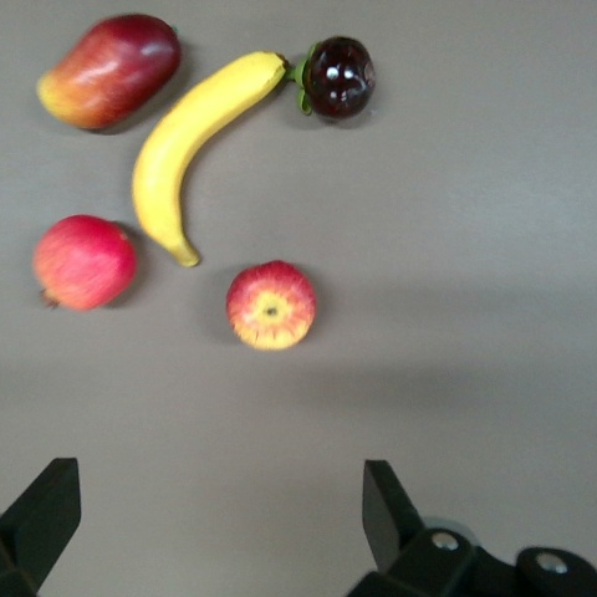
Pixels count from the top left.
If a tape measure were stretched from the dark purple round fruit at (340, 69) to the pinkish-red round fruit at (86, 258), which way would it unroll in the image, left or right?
Left
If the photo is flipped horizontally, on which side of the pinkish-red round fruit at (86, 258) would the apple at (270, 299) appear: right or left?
Left
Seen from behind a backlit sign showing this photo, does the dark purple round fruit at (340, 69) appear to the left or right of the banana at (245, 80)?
Left
